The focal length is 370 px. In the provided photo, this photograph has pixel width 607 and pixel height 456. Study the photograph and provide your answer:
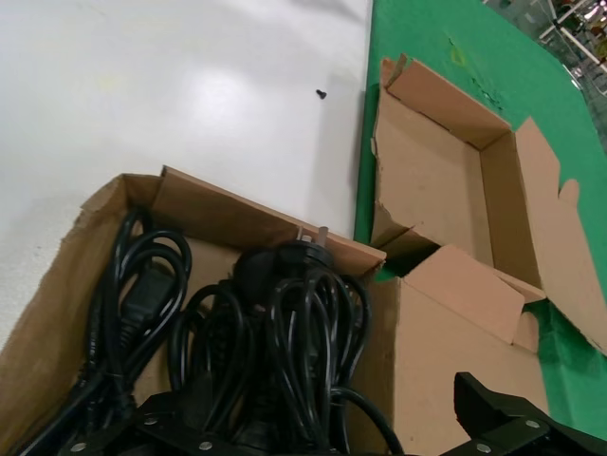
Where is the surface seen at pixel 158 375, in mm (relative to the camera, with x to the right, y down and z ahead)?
(-93, 93, 235)

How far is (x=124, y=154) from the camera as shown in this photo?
28.7 cm

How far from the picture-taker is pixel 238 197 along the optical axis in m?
0.250

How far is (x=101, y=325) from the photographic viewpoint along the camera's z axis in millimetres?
212

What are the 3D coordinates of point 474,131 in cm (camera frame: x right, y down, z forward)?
(23.1, -13.5, 50.6)

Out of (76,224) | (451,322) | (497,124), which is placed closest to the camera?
(76,224)

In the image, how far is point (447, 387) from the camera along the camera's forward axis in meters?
0.303

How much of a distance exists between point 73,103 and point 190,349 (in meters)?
0.208

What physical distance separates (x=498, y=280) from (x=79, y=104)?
15.32 inches

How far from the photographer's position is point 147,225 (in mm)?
255

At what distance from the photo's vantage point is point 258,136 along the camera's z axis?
35.7 cm

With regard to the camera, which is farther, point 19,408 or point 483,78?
point 483,78

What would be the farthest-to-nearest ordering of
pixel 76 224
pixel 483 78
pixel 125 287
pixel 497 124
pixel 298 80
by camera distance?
pixel 483 78, pixel 497 124, pixel 298 80, pixel 125 287, pixel 76 224

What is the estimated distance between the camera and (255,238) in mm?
282

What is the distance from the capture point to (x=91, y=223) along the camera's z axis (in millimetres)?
215

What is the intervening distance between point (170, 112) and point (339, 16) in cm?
32.1

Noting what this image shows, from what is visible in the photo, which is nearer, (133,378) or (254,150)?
(133,378)

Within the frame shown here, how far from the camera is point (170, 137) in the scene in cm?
31.1

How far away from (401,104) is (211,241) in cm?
32.3

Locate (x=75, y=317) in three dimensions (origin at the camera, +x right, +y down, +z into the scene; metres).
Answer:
(-0.132, 0.050, 0.212)

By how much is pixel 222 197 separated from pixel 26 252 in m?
0.125

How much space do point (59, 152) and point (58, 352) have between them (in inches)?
5.67

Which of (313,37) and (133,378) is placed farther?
(313,37)
